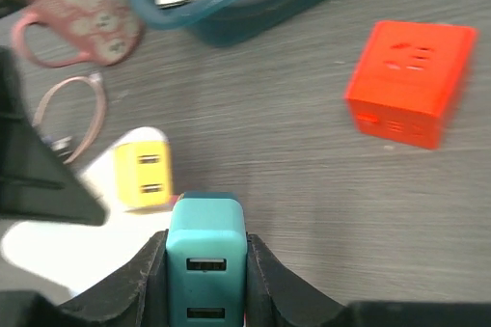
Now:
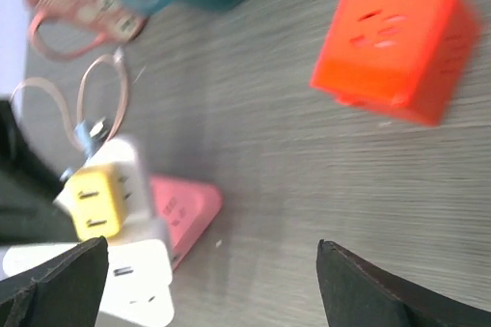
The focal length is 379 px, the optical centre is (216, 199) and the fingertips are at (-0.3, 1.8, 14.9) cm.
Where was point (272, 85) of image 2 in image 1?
[274, 112]
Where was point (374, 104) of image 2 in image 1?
[404, 117]
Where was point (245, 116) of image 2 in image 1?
[243, 138]
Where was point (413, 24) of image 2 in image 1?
[439, 56]
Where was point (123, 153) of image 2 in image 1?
[156, 137]
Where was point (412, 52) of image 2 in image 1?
[442, 75]
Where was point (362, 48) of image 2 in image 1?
[395, 70]
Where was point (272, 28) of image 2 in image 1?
[275, 65]
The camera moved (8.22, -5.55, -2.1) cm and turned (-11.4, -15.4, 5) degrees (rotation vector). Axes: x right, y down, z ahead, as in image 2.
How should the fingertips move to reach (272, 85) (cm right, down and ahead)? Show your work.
Match in image 1: (274, 112)
Lens distortion: small
With the camera's turn undone = (274, 112) rotated by (11.4, 15.4, -5) degrees = (382, 5)
Parallax in x = 382 - 272 = 110 px
Pixels from centre = 382 - 216 = 166 px
Depth = (focal length * move right - pixels from centre * move ahead) / parallax = (379 * 8.22 - 166 * (-2.1)) / 110 = (3115.38 - (-348.6)) / 110 = 3463.98 / 110 = 31.5 cm
Right of the camera = (x - centre x) * depth / focal length = (272 - 216) * 31.5 / 379 = 4.7 cm
Down from the camera = (y - centre y) * depth / focal length = (85 - 199) * 31.5 / 379 = -9.5 cm
Offset = (right, down, depth) - fingertips = (4.7, -9.5, 31.5) - (-0.3, 1.8, 14.9) = (5.0, -11.3, 16.6) cm
Between the fingers? no
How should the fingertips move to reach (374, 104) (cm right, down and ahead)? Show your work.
Match in image 1: (404, 117)
Lens distortion: small
With the camera's turn undone = (404, 117) rotated by (11.4, 15.4, -5) degrees = (564, -21)
Parallax in x = 564 - 374 = 190 px
Pixels from centre = 564 - 216 = 348 px
Depth = (focal length * move right - pixels from centre * move ahead) / parallax = (379 * 8.22 - 348 * (-2.1)) / 190 = (3115.38 - (-730.8)) / 190 = 3846.18 / 190 = 20.2 cm
Right of the camera = (x - centre x) * depth / focal length = (374 - 216) * 20.2 / 379 = 8.4 cm
Down from the camera = (y - centre y) * depth / focal length = (104 - 199) * 20.2 / 379 = -5.1 cm
Offset = (right, down, depth) - fingertips = (8.4, -5.1, 20.2) - (-0.3, 1.8, 14.9) = (8.7, -6.9, 5.3) cm
Between the fingers? no
